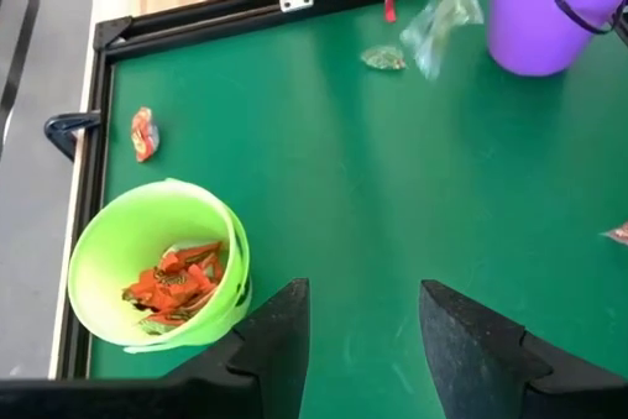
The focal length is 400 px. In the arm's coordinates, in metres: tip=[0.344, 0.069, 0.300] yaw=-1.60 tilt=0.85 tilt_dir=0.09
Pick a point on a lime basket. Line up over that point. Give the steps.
Lime basket: at (161, 278)
Spot straight below the gripper: (386, 397)
Error right in the image ≈ -0.214 m
Error up in the image ≈ 0.107 m
Image right, in the arm's axes = (cos(yaw), sin(yaw)) = (cos(-1.60), sin(-1.60)) = (-0.029, -1.000)
Image up, in the arm's axes = (-sin(yaw), cos(yaw)) = (1.000, -0.029)
Move = error right * image right + error up * image up = -0.214 * (-0.029, -1.000) + 0.107 * (1.000, -0.029) = (0.113, 0.211) m
Target = tip + move = (0.344, 0.069) + (0.113, 0.211) = (0.457, 0.280) m
Distance to move = sqrt(0.113^2 + 0.211^2) = 0.239 m
Lined up already (within 0.02 m)? 0.239 >= 0.02, so no
